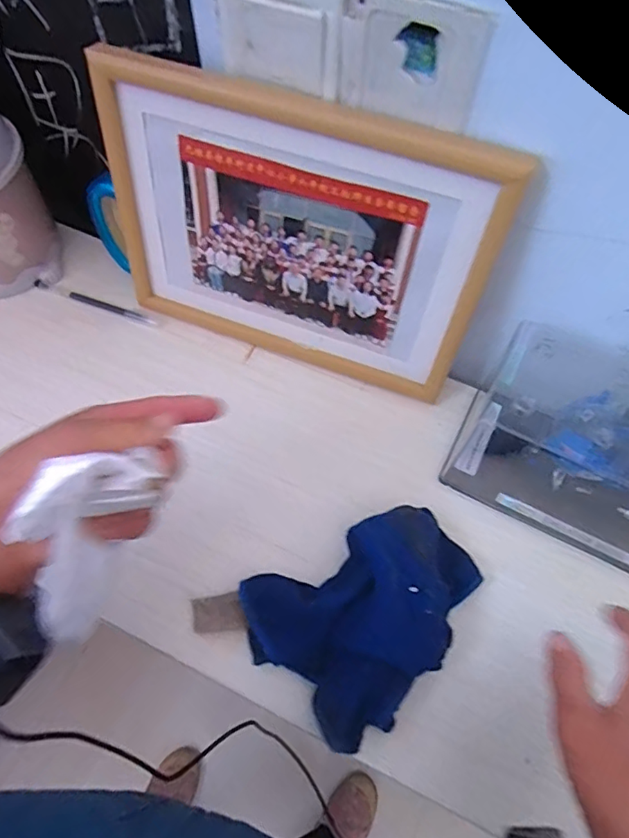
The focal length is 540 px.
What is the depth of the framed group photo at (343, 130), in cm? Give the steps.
Opposite edges: (87, 62), (532, 183)
Physical size ≈ 38.7 cm
Apparent size = √((532 − 87)² + (183 − 62)²) = 461 px
Depth = focal length × physical size / apparent size = 540 × 38.7 / 461 = 45.3 cm
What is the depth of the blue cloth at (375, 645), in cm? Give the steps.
Opposite edges: (256, 666), (429, 510)
Physical size ≈ 17.3 cm
Apparent size = √((429 − 256)² + (666 − 510)²) = 233 px
Depth = focal length × physical size / apparent size = 540 × 17.3 / 233 = 40.1 cm
